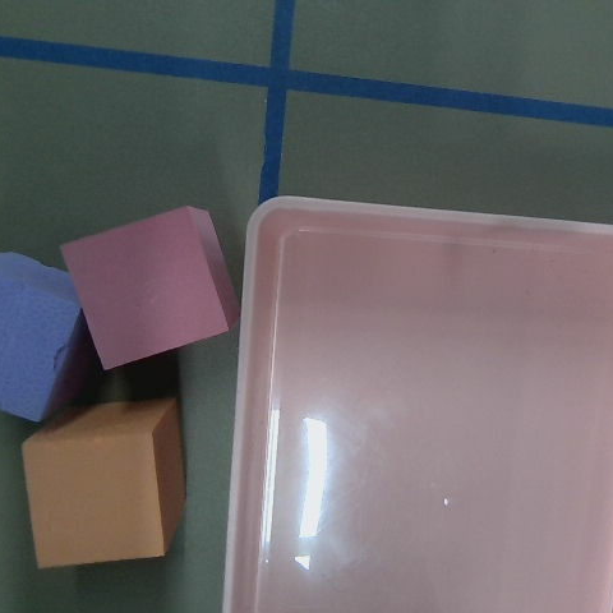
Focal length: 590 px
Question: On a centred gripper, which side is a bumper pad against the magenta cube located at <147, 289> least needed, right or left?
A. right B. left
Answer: A. right

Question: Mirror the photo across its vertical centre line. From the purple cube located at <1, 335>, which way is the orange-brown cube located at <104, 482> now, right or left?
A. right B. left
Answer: B. left

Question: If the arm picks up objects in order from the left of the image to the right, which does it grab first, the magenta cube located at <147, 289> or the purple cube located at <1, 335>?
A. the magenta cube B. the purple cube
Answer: B. the purple cube

